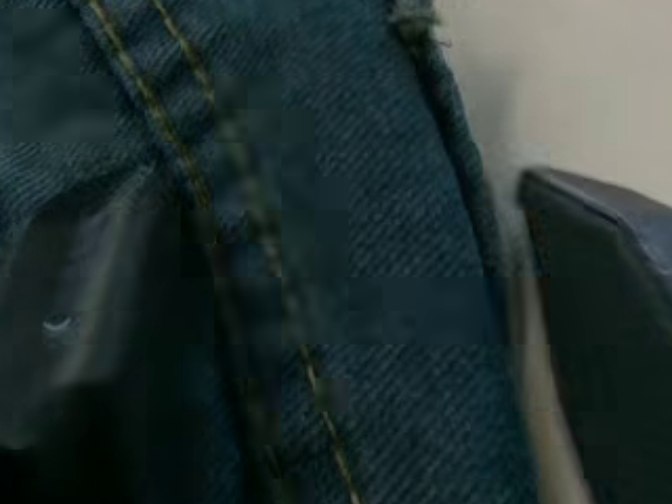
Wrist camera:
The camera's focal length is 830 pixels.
farther of the point at (x=5, y=101) and the point at (x=17, y=238) = point at (x=5, y=101)
farther of the point at (x=3, y=349) and the point at (x=187, y=211) = point at (x=187, y=211)
distance from camera to the point at (x=421, y=158) (mm) = 93
spatial distance the point at (x=187, y=211) to the point at (x=467, y=267) (mm) = 30
range to the point at (x=257, y=311) (mm) = 88
